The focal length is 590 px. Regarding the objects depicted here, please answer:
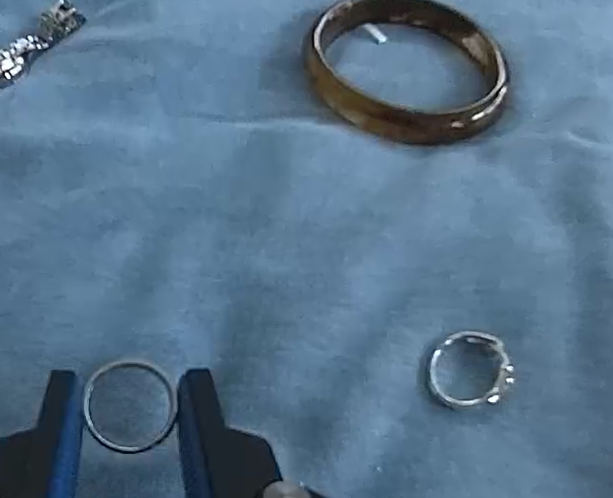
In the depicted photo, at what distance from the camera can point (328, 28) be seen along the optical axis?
20.5cm

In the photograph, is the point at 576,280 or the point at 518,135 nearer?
the point at 576,280

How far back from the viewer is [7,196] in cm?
16.8

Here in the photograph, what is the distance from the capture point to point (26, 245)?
0.516ft

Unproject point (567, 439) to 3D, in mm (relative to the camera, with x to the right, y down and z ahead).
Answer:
(65, 43, 125)

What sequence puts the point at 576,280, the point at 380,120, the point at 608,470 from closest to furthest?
the point at 608,470 → the point at 576,280 → the point at 380,120

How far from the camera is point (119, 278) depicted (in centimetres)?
15.1

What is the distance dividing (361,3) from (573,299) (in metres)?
0.13

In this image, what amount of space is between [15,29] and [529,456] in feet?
0.82

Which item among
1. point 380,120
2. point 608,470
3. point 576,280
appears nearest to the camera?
point 608,470

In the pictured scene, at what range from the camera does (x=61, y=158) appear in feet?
0.58

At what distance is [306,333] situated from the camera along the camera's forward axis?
0.14 m

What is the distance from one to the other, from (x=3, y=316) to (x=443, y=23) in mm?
187

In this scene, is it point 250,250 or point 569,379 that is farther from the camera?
point 250,250

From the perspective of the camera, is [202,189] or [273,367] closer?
[273,367]

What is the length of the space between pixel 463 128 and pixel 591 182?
0.04m

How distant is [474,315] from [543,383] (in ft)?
0.08

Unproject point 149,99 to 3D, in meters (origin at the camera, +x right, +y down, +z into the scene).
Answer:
(-0.052, -0.051, 0.190)

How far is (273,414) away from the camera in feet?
0.43

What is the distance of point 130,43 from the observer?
0.21m

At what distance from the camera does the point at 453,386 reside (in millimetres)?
134

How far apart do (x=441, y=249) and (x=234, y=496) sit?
93 millimetres

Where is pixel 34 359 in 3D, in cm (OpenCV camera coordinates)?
(-6.8, 2.9, 13.7)
